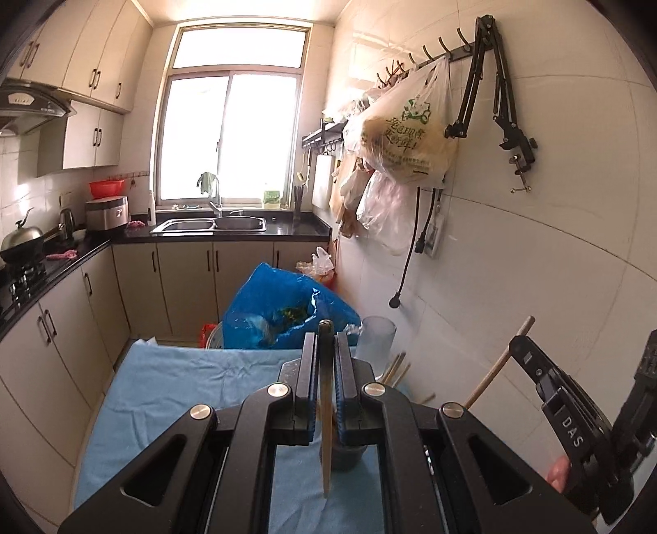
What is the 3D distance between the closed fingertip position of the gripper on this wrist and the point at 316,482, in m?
0.369

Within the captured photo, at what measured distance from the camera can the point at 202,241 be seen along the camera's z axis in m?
1.345

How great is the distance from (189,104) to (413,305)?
215.2 centimetres

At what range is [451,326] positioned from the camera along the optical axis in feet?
1.851

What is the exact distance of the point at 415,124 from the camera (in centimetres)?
45.5

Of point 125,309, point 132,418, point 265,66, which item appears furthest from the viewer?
point 265,66

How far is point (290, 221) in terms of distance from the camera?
185.9 centimetres

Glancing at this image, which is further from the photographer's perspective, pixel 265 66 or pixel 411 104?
pixel 265 66

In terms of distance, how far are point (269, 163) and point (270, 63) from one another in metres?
0.928

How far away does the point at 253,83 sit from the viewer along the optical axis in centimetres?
154.6

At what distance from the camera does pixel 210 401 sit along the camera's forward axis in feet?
1.458

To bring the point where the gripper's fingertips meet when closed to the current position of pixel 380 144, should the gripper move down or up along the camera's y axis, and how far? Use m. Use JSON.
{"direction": "up", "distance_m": 0.331}

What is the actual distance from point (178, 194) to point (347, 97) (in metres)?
1.510

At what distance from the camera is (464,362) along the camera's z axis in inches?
20.07

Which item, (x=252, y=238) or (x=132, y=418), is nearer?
(x=132, y=418)

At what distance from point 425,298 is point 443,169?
13.87 inches

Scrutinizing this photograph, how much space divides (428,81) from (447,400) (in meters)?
0.805

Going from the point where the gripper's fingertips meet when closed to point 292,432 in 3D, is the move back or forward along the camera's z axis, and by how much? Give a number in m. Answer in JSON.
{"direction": "back", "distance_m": 0.067}

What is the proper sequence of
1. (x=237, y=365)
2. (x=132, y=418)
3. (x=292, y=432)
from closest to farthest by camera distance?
(x=292, y=432) < (x=132, y=418) < (x=237, y=365)

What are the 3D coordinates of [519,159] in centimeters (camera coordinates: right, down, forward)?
(35.9, -21.4, 33.0)

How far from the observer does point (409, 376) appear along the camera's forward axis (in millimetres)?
726

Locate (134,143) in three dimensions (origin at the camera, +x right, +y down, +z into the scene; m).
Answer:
(-1.522, -1.047, 1.364)

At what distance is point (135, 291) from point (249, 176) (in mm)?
1235

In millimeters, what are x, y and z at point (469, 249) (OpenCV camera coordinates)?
(327, -59, 512)

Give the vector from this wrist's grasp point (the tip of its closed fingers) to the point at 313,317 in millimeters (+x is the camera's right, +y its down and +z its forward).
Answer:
(-36, 89, 598)

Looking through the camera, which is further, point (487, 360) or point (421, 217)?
point (421, 217)

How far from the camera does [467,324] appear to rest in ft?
1.683
